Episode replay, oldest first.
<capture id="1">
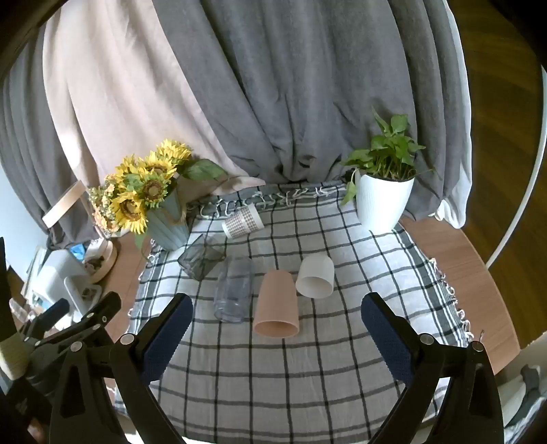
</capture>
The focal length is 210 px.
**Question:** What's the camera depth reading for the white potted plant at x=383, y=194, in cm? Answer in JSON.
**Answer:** {"answer_cm": 39}

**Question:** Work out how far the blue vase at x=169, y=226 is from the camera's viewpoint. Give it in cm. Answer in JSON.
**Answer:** {"answer_cm": 48}

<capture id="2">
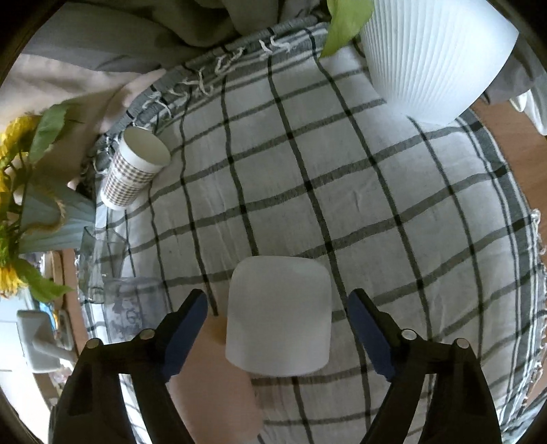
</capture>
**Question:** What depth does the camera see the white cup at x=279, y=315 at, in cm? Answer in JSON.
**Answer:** {"answer_cm": 10}

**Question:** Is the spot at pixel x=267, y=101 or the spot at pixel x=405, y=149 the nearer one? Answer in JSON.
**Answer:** {"answer": "spot at pixel x=405, y=149"}

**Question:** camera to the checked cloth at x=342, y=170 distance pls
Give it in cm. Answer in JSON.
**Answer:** {"answer_cm": 16}

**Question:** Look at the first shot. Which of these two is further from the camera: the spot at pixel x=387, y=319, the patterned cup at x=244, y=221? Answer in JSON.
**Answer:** {"answer": "patterned cup at x=244, y=221"}

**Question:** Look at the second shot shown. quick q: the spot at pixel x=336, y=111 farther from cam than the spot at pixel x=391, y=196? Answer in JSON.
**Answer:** {"answer": true}

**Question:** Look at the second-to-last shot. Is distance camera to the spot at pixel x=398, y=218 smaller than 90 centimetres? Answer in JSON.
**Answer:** {"answer": true}

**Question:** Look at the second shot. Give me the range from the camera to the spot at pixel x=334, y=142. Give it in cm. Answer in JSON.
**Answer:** {"answer_cm": 17}

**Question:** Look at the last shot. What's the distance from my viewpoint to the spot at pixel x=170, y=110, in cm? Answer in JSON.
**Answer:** {"answer_cm": 23}

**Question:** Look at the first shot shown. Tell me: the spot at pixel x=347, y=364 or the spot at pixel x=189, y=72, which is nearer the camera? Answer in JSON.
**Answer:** {"answer": "spot at pixel x=347, y=364"}

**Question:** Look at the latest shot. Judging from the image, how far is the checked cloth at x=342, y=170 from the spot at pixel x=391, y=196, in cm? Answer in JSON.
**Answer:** {"answer_cm": 4}

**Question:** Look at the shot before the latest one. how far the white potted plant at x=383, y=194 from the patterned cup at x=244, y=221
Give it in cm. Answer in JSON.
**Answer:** {"answer_cm": 32}

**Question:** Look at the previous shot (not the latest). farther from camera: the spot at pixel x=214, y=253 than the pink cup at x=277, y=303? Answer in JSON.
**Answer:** {"answer": true}

